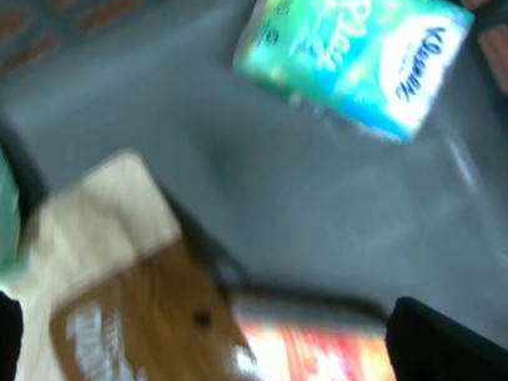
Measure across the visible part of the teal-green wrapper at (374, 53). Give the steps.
Physical size ≈ 7.5 cm
Edges: (258, 3), (441, 83)
Size in the image = √((441 − 258)² + (83 − 3)²) = 200 px
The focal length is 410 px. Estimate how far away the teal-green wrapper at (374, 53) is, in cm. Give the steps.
Depth = focal length × physical size / size in the image = 410 × 7.5 / 200 = 15.4 cm
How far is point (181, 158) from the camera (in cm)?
18.1
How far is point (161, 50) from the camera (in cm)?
17.7
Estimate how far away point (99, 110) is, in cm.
18.0
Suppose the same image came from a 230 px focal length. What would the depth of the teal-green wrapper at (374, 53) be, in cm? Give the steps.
Depth = focal length × physical size / size in the image = 230 × 7.5 / 200 = 8.6 cm
